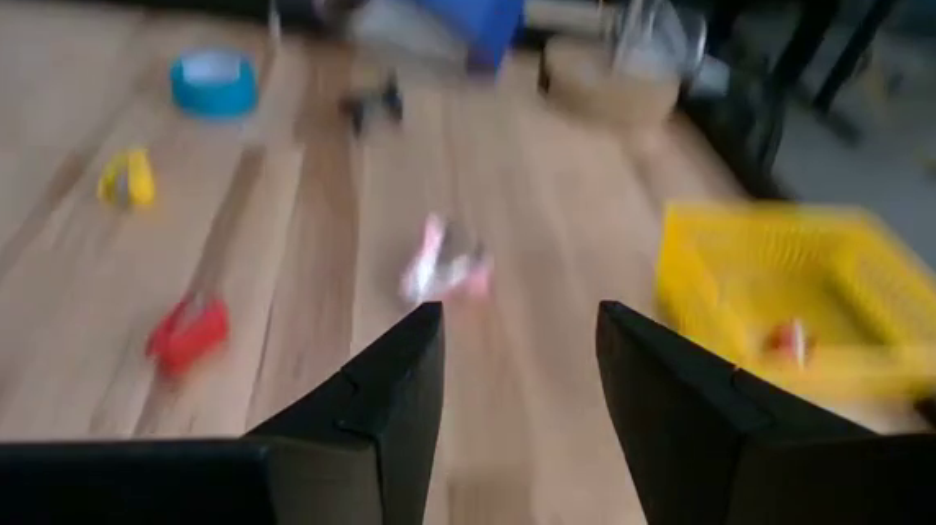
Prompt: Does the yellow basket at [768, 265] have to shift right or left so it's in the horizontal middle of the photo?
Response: left

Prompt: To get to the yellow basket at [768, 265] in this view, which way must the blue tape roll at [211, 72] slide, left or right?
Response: right

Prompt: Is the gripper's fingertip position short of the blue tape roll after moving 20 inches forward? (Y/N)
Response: N

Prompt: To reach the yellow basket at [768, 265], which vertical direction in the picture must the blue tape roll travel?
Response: down

